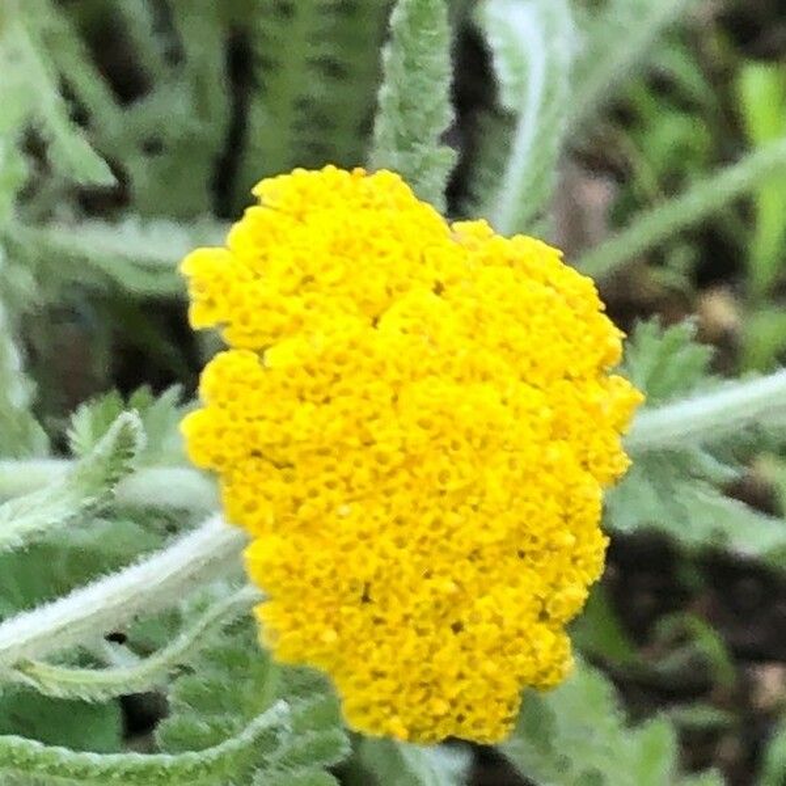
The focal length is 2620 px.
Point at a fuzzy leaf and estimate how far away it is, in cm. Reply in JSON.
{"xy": [115, 252], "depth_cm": 35.0}
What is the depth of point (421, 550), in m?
0.249
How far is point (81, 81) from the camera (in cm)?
36.7
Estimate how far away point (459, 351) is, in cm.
25.5
